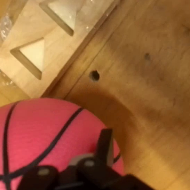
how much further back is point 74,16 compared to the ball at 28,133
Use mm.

By about 37 millimetres.

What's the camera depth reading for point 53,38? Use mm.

About 207 millimetres from the camera.

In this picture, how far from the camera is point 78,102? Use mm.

Looks like 232 millimetres.

